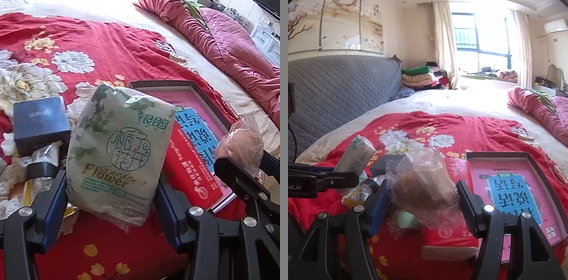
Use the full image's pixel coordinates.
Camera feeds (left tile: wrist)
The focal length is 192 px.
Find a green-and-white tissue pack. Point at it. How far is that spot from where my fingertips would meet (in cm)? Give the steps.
Where the fingertips would meet: at (111, 175), depth ≈ 13.1 cm
Green-and-white tissue pack: at (118, 150), depth ≈ 10.4 cm
Ahead = object depth - fingertip depth = 10.4 - 13.1 = -2.7 cm
Right of the fingertips ≈ 0.4 cm
Down from the fingertips ≈ -2.1 cm
Distance = √(ahead² + right² + down²) = √((-2.7)² + 0.4² + (-2.1)²) = 3.4 cm
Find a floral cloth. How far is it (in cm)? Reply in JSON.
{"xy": [5, 192], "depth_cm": 19.2}
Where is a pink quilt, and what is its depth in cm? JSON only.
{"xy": [232, 48], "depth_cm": 73.5}
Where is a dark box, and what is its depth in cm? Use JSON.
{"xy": [40, 121], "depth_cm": 23.5}
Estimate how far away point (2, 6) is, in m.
0.618
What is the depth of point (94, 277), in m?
0.179
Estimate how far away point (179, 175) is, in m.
0.206
